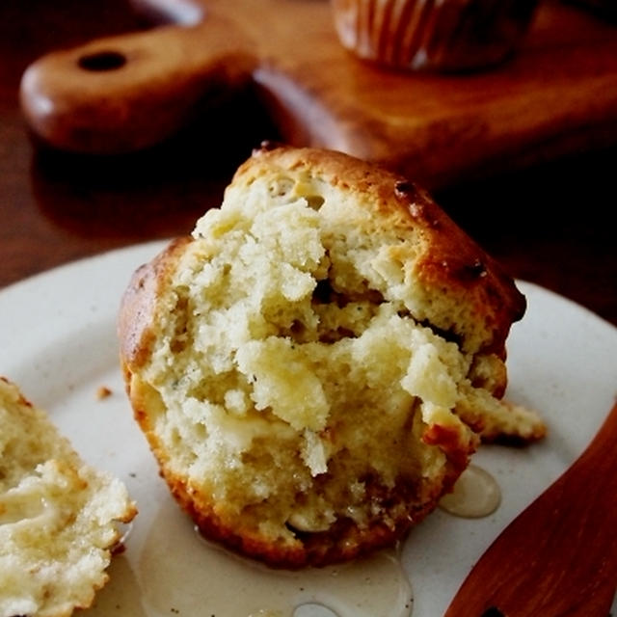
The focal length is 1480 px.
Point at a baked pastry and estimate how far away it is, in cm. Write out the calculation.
Position in the image: (318, 358)
Edge pixels: (252, 554), (382, 170)
Size in pixels = sqrt((382 - 252)**2 + (554 - 170)**2) = 405 px
Real size ~ 7.4 cm
Distance from the camera = focal length * real size / size in pixels = 1480 * 7.4 / 405 = 27.0 cm
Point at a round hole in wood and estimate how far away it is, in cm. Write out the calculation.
Position in the image: (102, 61)
Edge pixels: (78, 63), (125, 59)
Size in pixels = sqrt((125 - 78)**2 + (63 - 59)**2) = 47 px
Real size ~ 1.3 cm
Distance from the camera = focal length * real size / size in pixels = 1480 * 1.3 / 47 = 40.9 cm
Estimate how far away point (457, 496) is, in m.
0.288
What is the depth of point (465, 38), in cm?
38.4
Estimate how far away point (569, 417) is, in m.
0.302
